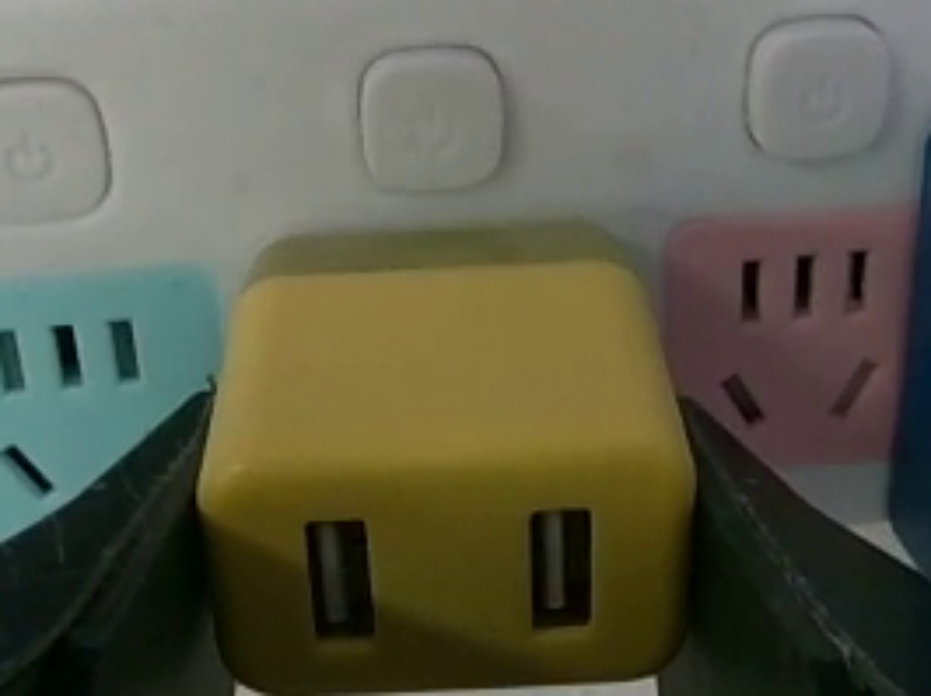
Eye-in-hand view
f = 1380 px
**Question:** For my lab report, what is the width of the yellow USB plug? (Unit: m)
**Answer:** roughly 0.039 meters

